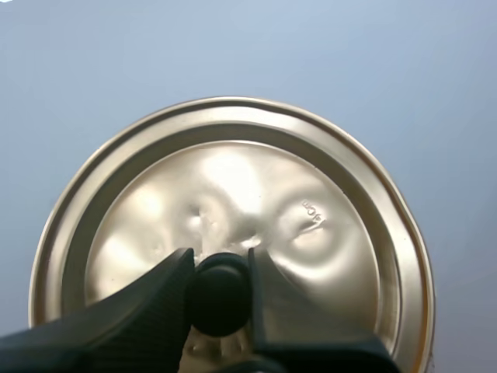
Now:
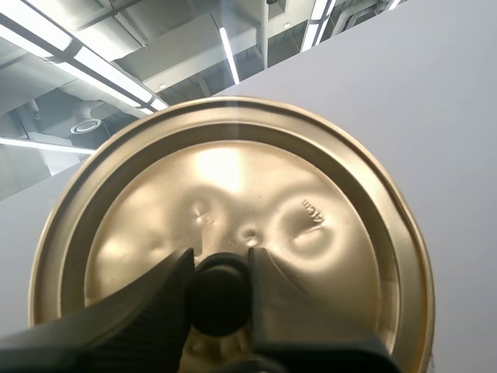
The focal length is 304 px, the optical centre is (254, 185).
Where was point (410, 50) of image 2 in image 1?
out of view
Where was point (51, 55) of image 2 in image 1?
out of view
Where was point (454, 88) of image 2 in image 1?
out of view
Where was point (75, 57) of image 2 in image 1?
out of view
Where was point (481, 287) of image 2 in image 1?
hidden
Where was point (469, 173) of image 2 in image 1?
[381, 83]
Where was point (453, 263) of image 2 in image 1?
hidden
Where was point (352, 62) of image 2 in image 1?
out of view
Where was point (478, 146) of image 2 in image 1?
[393, 53]
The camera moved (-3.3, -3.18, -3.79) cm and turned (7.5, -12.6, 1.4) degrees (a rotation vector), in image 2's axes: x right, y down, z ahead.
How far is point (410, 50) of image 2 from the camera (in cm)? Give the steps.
Same point in image 1: out of view, so can't triangulate
Estimated depth: about 22.2 cm
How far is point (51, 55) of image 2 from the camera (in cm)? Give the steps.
Same point in image 1: out of view, so can't triangulate
Estimated depth: about 47.2 cm
